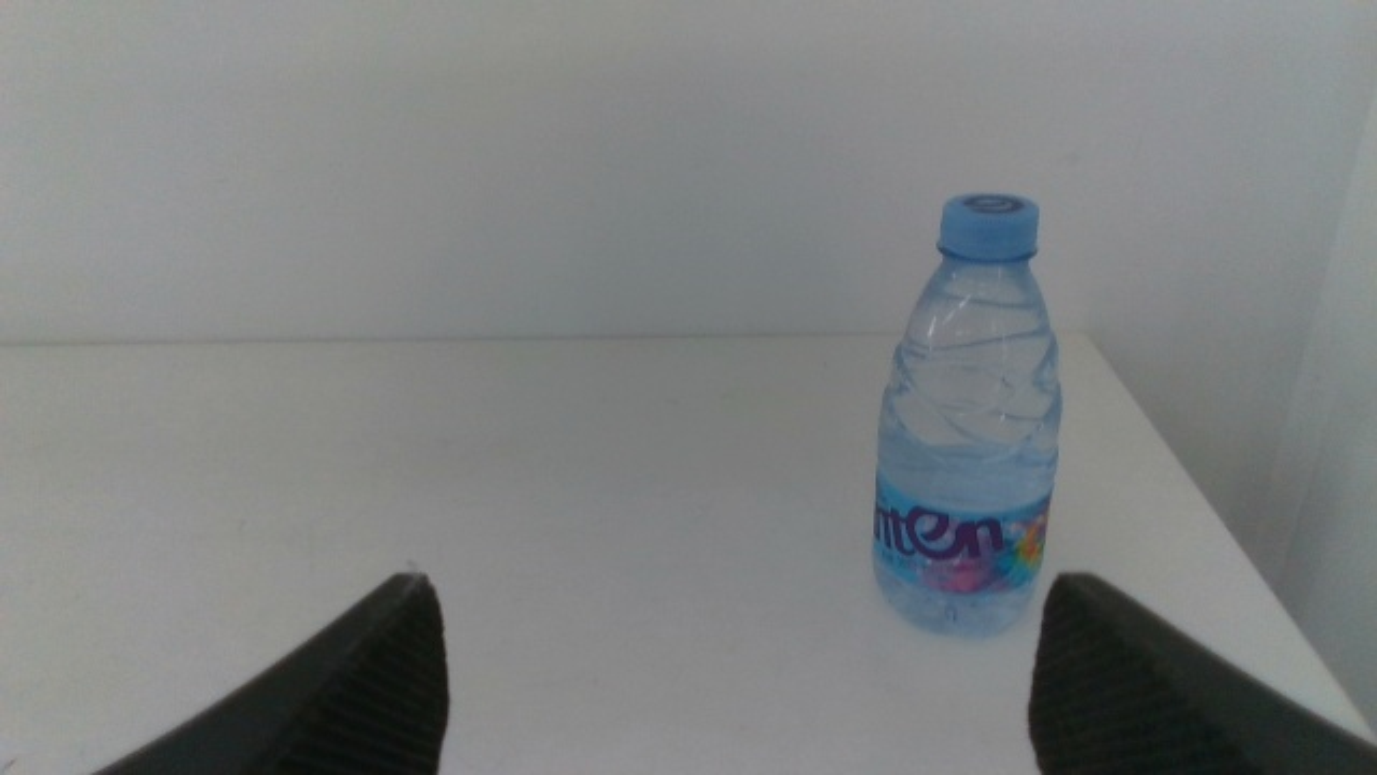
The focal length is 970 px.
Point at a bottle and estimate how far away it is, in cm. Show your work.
Location: (973, 395)
Opposite edges: (957, 633), (982, 194)
Size in pixels = √((982 − 957)² + (633 − 194)²) = 440 px
Physical size ≈ 16.4 cm
Distance = focal length × physical size ÷ size in pixels = 970 × 16.4 ÷ 440 = 36.2 cm
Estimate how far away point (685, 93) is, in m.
0.573
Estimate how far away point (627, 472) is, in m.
0.495
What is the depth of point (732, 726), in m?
0.348
